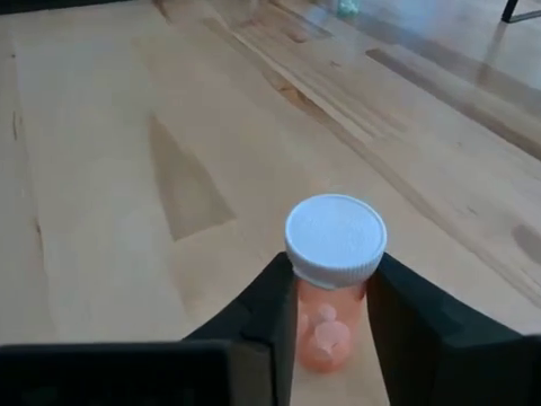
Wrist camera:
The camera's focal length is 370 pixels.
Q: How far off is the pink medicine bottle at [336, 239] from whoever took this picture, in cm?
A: I'd estimate 8.7 cm.
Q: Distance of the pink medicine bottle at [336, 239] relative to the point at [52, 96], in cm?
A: Looks like 25.4 cm.
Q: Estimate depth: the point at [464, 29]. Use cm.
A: Estimated at 36.5 cm.
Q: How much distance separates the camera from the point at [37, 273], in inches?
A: I'd estimate 6.2 in.
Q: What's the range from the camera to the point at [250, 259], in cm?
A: 16.0 cm.
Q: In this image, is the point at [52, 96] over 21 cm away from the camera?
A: Yes
